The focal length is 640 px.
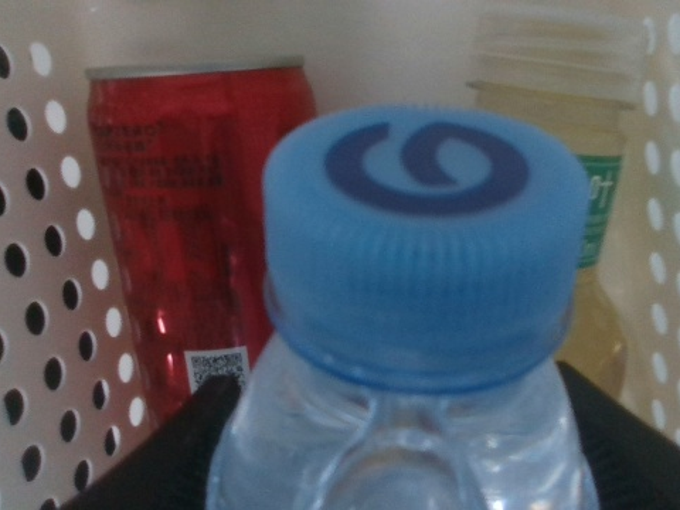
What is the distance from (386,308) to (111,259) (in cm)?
12.0

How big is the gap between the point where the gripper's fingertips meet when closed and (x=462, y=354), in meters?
0.018

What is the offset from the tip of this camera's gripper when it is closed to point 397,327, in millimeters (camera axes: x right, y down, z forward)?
(2, -16, 12)

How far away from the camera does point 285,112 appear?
0.188 metres

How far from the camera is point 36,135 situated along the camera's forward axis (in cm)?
19.0

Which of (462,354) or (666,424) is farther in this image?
(666,424)

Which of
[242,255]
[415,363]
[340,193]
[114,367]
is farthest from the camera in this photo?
[114,367]

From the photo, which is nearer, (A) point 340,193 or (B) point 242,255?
(A) point 340,193

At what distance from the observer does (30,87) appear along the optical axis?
18.8cm

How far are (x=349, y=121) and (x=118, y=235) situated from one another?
7.7cm

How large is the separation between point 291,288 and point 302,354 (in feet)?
0.098

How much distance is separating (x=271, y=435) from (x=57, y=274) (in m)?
0.119

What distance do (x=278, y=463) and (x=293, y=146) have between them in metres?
0.100

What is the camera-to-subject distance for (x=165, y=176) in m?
0.186

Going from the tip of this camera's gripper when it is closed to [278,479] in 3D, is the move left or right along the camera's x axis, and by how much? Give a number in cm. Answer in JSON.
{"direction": "left", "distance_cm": 2.0}

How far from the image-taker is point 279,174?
17.3cm

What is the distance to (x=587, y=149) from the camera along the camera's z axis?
0.203m

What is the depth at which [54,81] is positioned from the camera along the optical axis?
0.196m

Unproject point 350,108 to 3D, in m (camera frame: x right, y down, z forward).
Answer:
(0.004, -0.052, 0.227)

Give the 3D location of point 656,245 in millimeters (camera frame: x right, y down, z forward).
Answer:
(105, -3, 210)

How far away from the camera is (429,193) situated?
6.93 inches

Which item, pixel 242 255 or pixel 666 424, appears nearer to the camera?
pixel 242 255

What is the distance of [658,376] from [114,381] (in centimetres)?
18.7

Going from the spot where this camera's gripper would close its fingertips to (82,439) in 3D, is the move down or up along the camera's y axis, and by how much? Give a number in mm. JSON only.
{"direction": "down", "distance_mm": 27}

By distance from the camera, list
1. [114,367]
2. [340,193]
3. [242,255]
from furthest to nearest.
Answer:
[114,367] → [242,255] → [340,193]

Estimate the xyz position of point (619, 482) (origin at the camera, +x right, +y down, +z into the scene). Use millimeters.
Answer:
(36, 30, 82)

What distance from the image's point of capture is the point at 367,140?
0.183 m
